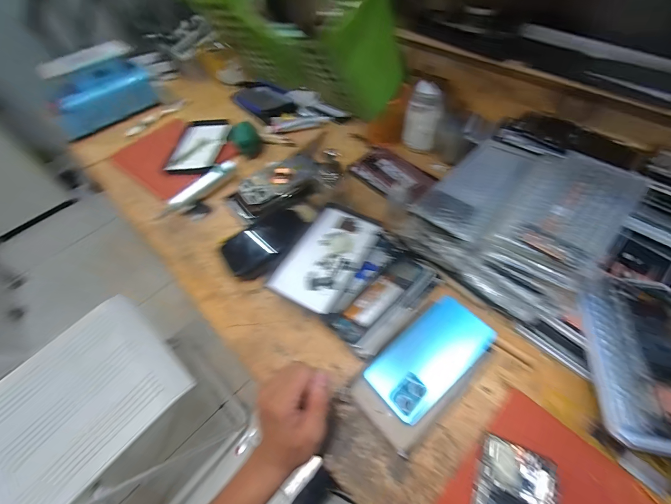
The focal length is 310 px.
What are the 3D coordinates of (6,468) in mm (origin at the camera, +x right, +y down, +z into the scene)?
(-616, 404, 574)

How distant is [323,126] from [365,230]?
352mm

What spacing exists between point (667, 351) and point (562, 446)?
0.145 meters

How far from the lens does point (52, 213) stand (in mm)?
1424

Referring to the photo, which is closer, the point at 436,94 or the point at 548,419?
the point at 548,419

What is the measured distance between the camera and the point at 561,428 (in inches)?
13.47

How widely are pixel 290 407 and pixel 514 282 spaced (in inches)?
11.33

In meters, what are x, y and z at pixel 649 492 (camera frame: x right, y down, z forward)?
(0.308, 0.236, 0.301)

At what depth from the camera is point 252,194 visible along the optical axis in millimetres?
541

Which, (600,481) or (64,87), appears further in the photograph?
(64,87)

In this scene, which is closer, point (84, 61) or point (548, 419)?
point (548, 419)

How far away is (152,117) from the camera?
73.7 cm

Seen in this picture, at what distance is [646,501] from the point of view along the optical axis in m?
0.295

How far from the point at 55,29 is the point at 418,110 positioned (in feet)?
3.696

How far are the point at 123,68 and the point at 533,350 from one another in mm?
1022

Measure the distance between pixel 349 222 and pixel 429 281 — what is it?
0.153m

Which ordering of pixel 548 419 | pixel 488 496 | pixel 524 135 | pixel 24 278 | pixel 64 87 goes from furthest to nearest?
pixel 24 278 → pixel 64 87 → pixel 524 135 → pixel 548 419 → pixel 488 496

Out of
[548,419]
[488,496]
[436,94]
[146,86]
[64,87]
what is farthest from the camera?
[146,86]

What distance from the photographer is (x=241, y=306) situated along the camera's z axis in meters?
0.467

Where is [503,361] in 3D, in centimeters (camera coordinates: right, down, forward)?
(21.2, 13.9, 38.8)

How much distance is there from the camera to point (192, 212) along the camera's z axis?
583mm

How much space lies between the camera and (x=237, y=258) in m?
0.477

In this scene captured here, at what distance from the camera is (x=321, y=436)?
12.55 inches
